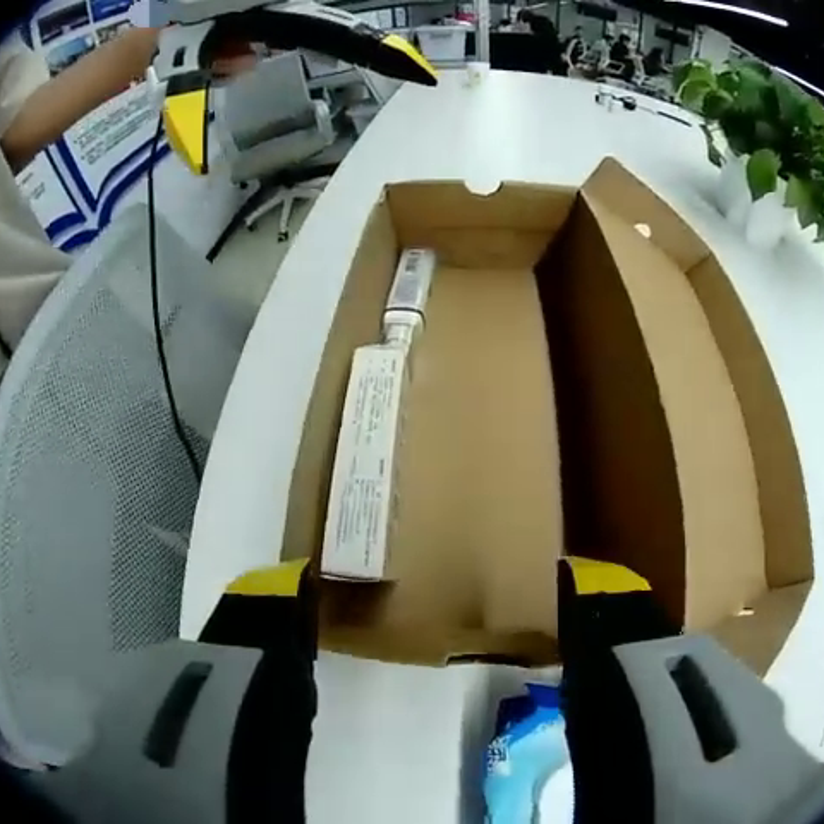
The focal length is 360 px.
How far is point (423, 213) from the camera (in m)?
0.259
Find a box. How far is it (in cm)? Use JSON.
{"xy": [596, 411], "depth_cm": 20.4}
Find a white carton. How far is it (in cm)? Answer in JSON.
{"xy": [359, 498], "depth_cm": 15.2}
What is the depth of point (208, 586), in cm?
18.9
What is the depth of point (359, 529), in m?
0.145
